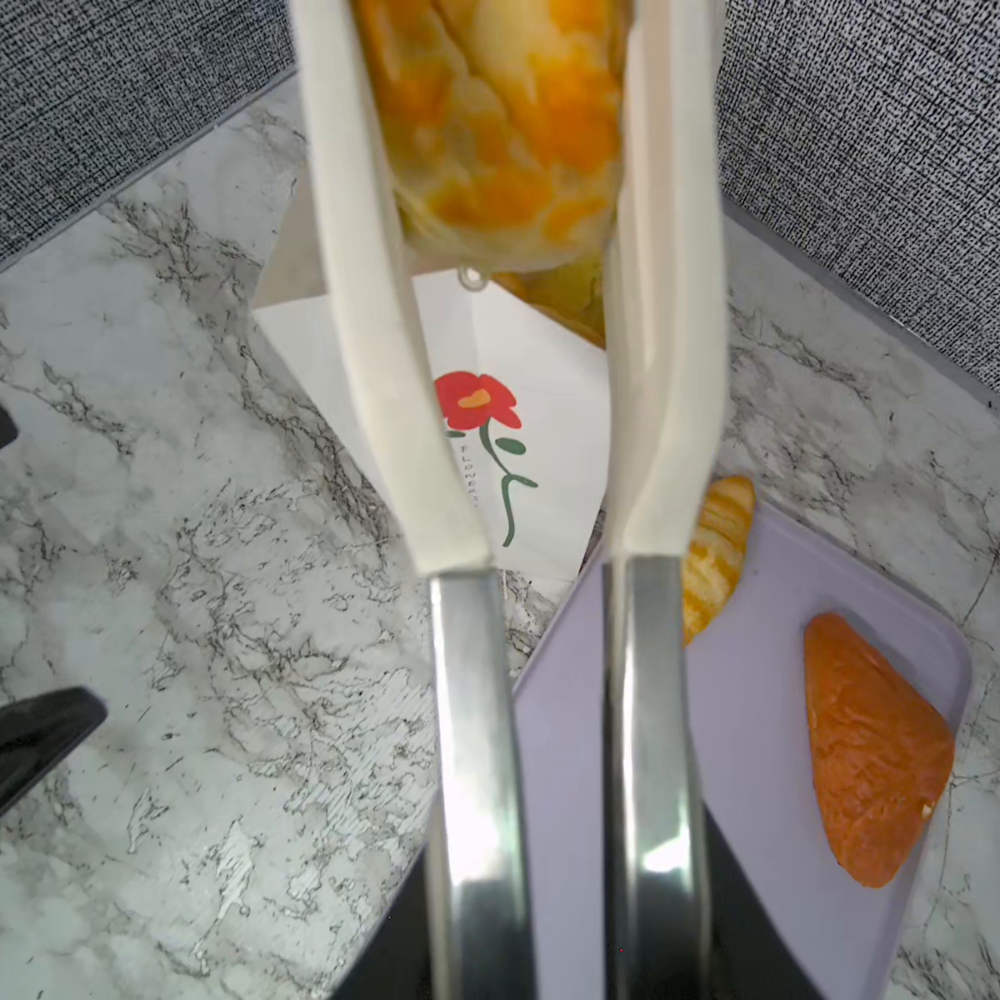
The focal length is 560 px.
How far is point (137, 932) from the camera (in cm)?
31.1
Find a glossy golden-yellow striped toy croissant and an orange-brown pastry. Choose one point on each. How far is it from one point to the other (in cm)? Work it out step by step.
Glossy golden-yellow striped toy croissant: pixel (713, 564), depth ≈ 35.5 cm
Orange-brown pastry: pixel (880, 737), depth ≈ 33.5 cm
Gap across the image ≈ 13.5 cm
Depth gap = 35.5 − 33.5 = 2.0 cm
Straight-line distance = √(gap across the image² + depth gap²) = √(13.5² + 2.0²) = 13.6 cm
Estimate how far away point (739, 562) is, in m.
0.366
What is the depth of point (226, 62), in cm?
53.6
